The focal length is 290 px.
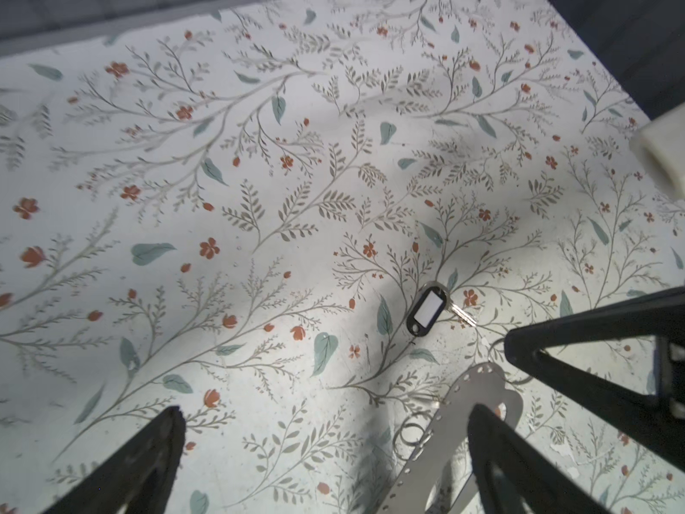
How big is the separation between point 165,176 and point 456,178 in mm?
292

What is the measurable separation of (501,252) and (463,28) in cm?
30.1

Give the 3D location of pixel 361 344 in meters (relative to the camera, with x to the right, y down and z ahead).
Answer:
(0.015, 0.069, 0.247)

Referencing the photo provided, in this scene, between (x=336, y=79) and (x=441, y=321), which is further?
(x=336, y=79)

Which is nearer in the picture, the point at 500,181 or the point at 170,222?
the point at 170,222

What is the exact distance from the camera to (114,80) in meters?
0.262

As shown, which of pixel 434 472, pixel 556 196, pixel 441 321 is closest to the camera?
pixel 434 472

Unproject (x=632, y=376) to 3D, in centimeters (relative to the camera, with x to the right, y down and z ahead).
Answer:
(28.6, 11.0, 30.4)

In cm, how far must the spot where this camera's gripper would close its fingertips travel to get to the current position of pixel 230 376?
14.9

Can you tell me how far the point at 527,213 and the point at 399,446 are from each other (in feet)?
0.868

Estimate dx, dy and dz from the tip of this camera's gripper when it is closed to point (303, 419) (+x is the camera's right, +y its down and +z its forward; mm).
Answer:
(-23, 66, 126)

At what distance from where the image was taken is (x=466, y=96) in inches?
14.46

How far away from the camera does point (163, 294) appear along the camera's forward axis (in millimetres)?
220

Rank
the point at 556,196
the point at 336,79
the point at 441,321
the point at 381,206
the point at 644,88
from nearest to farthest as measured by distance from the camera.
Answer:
the point at 441,321, the point at 381,206, the point at 336,79, the point at 556,196, the point at 644,88

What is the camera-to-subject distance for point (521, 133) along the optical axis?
369 millimetres

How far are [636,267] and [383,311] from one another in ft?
1.018

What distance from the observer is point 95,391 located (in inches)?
7.55

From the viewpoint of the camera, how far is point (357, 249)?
10.71 inches

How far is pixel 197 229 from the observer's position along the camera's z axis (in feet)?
0.792

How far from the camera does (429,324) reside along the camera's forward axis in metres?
0.265

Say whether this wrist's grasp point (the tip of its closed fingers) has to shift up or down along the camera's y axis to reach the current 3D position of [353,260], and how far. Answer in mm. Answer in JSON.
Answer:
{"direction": "up", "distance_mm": 48}

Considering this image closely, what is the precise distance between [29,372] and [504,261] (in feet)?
1.338

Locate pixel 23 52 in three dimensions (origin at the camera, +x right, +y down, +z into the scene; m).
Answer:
(-0.296, -0.177, 0.249)

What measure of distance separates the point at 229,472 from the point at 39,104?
1.086 ft

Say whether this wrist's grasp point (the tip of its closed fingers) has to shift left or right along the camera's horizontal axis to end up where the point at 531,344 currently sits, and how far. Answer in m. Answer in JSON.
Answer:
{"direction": "right", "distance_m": 0.109}

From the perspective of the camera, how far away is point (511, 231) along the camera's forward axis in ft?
1.054

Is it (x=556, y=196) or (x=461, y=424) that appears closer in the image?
(x=461, y=424)
